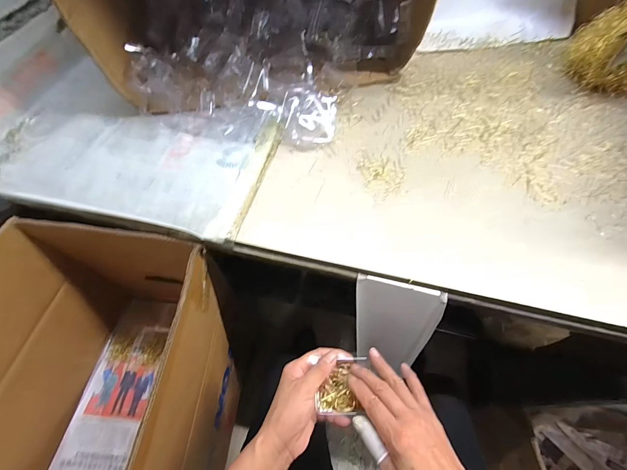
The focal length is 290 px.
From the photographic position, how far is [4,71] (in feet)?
1.679

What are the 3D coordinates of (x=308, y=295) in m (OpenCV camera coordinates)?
(-0.018, 0.232, 1.101)

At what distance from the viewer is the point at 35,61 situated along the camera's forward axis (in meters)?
0.545

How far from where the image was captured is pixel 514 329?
2.425 ft

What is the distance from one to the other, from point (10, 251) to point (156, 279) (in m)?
0.253

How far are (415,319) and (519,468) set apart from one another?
518 mm

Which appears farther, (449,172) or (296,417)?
(449,172)

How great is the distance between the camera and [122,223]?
437mm

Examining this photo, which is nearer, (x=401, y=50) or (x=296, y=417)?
(x=296, y=417)

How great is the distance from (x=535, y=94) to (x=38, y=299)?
39.92 inches

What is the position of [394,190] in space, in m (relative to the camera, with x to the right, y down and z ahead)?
(0.129, -0.070, 0.452)

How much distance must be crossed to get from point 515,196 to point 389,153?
0.677 ft

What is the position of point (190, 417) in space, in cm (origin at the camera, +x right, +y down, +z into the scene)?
(-18.0, 26.9, 42.0)

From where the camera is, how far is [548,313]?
1.172ft

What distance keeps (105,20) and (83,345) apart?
2.029 feet

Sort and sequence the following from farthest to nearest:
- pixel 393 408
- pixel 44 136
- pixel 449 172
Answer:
pixel 44 136
pixel 449 172
pixel 393 408

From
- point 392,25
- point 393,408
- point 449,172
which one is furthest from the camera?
point 392,25

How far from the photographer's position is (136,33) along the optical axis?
0.549m

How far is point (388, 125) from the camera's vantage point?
0.530 metres

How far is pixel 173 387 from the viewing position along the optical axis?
0.363m

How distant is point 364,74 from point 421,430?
619 mm

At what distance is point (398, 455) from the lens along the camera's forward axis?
0.266 metres

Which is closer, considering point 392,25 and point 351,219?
point 351,219
